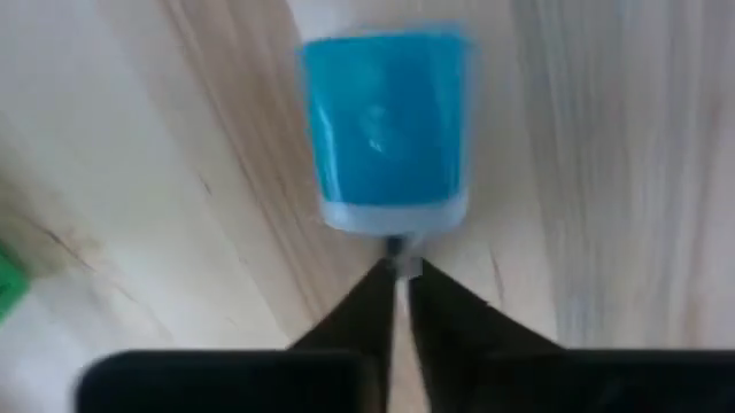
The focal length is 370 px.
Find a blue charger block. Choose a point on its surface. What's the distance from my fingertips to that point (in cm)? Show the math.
Where the fingertips would meet: pixel (404, 275), depth ≈ 11.0 cm
Blue charger block: pixel (386, 127), depth ≈ 7.6 cm
Forward = object depth - fingertip depth = 7.6 - 11.0 = -3.4 cm
Right of the fingertips ≈ -0.7 cm
Down from the fingertips ≈ -3.6 cm
Total distance = √(forward² + right² + down²) = √((-3.4)² + (-0.7)² + (-3.6)²) = 5.0 cm
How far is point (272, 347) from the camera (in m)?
0.13
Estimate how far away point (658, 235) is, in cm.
9.4
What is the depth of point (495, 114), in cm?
8.5
